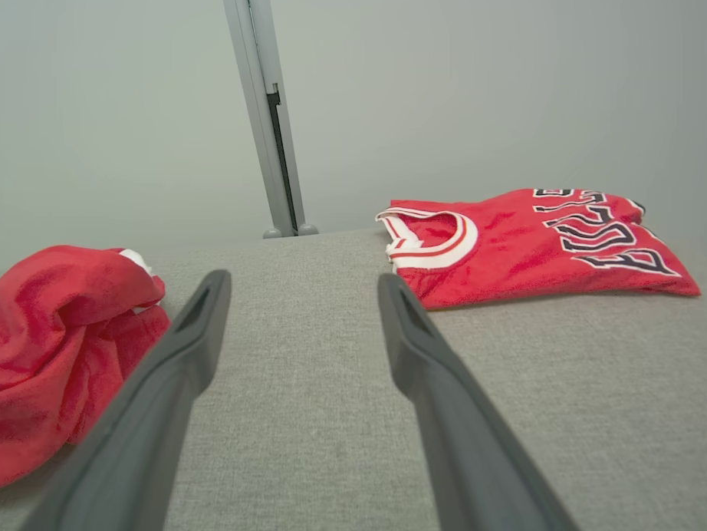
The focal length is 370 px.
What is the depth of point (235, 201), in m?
0.707
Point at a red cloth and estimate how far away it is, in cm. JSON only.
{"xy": [13, 400], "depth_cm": 16.4}
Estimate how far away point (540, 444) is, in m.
0.182
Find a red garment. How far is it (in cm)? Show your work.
Pixel: (531, 242)
Opposite edges: (387, 253), (658, 239)
Size in pixels = sqrt((658 - 387)^2 + (253 - 239)^2) = 271 px
True size: about 20.9 cm
Depth = focal length * true size / size in pixels = 370 * 20.9 / 271 = 28.5 cm
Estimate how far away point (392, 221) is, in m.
0.387
